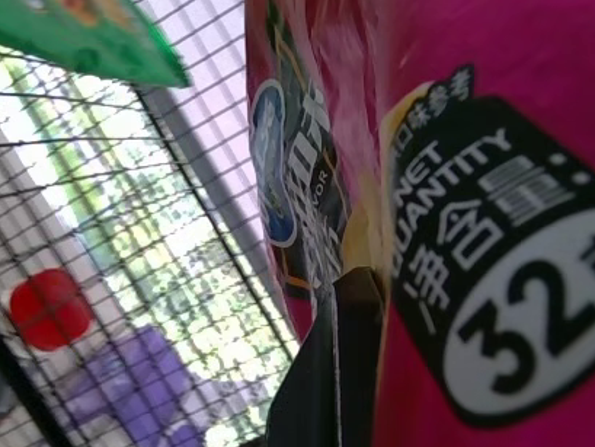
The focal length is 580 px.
What's the length of the vector from the spot at pixel (552, 367) to the spot at pixel (294, 45) (cm)?
8.6
Estimate the camera's range to the spot at pixel (552, 367). Report lengths in cm.
4.7
Tell me the distance from the camera to the spot at pixel (288, 10). Report lengths in cm.
11.4
Please compute the straight-line distance between the spot at pixel (306, 286) and the spot at pixel (413, 150). Report lengths in cm.
8.0
